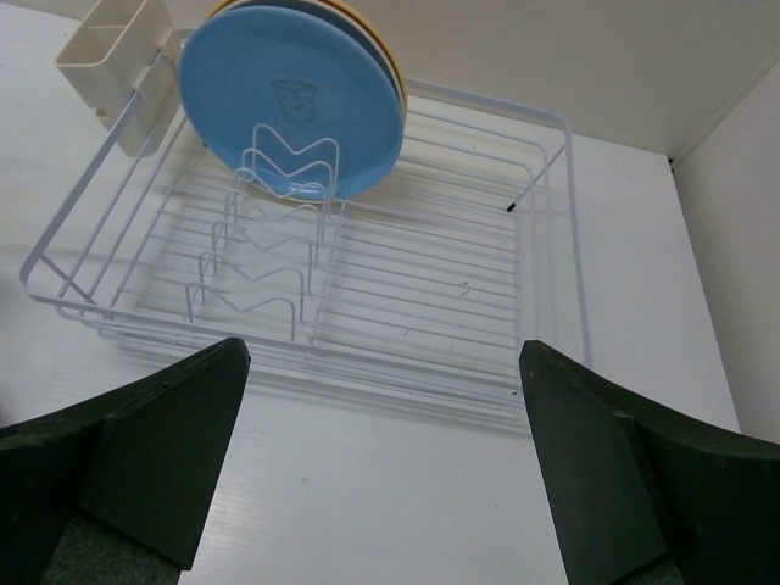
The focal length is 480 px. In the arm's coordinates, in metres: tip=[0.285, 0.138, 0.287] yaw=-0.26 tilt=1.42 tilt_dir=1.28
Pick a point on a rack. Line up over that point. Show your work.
Rack: at (414, 293)
Going straight down, the gripper lands at: (345, 489)
Offset right in the picture ≈ 0.059 m
Offset up in the picture ≈ 0.188 m
Picture right, in the arm's axes = (cos(yaw), sin(yaw)) = (cos(-0.26), sin(-0.26)) = (0.966, -0.257)
Picture up, in the arm's axes = (-sin(yaw), cos(yaw)) = (0.257, 0.966)
Move = offset right * picture right + offset up * picture up = 0.059 * (0.966, -0.257) + 0.188 * (0.257, 0.966) = (0.105, 0.166) m
Goal = tip + move = (0.285, 0.138) + (0.105, 0.166) = (0.390, 0.304) m
Length of the move = sqrt(0.105^2 + 0.166^2) = 0.196 m
Already lined up (within 0.02 m)? 0.196 >= 0.02, so no
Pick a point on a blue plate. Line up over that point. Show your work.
Blue plate: at (293, 98)
Going straight down, the gripper lands at: (345, 489)
Offset right in the picture ≈ -0.071 m
Offset up in the picture ≈ 0.304 m
Picture right, in the arm's axes = (cos(yaw), sin(yaw)) = (cos(-0.26), sin(-0.26)) = (0.966, -0.257)
Picture up, in the arm's axes = (-sin(yaw), cos(yaw)) = (0.257, 0.966)
Move = offset right * picture right + offset up * picture up = -0.071 * (0.966, -0.257) + 0.304 * (0.257, 0.966) = (0.010, 0.312) m
Goal = tip + move = (0.285, 0.138) + (0.010, 0.312) = (0.295, 0.450) m
Length of the move = sqrt(0.010^2 + 0.312^2) = 0.312 m
Already lined up (within 0.02 m)? 0.312 >= 0.02, so no
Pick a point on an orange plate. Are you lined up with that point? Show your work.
Orange plate: at (393, 67)
Going straight down, the gripper lands at: (345, 489)
Offset right in the picture ≈ 0.014 m
Offset up in the picture ≈ 0.306 m
Picture right, in the arm's axes = (cos(yaw), sin(yaw)) = (cos(-0.26), sin(-0.26)) = (0.966, -0.257)
Picture up, in the arm's axes = (-sin(yaw), cos(yaw)) = (0.257, 0.966)
Move = offset right * picture right + offset up * picture up = 0.014 * (0.966, -0.257) + 0.306 * (0.257, 0.966) = (0.092, 0.292) m
Goal = tip + move = (0.285, 0.138) + (0.092, 0.292) = (0.377, 0.430) m
Length of the move = sqrt(0.092^2 + 0.292^2) = 0.306 m
Lined up (within 0.02 m)? 0.306 >= 0.02, so no
